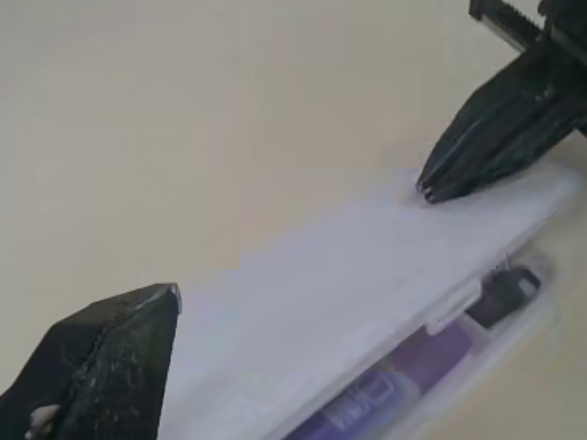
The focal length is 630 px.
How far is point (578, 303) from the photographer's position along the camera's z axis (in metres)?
0.274

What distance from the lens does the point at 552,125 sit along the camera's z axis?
24.9 cm

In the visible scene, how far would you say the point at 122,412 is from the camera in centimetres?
7.7

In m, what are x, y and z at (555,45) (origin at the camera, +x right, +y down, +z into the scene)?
(0.104, -0.069, 0.246)

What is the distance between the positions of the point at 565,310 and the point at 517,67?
0.353ft

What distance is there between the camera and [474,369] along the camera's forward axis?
24.6 cm

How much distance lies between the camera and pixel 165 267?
10.61 inches

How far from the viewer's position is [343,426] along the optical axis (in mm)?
215

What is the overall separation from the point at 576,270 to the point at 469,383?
8.6cm

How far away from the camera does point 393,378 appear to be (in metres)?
0.227

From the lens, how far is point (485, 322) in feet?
0.836

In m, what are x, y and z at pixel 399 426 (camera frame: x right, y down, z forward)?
(0.038, 0.074, 0.223)

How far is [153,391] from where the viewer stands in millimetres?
89

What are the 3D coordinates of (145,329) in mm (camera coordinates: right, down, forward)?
(-20, 15, 87)
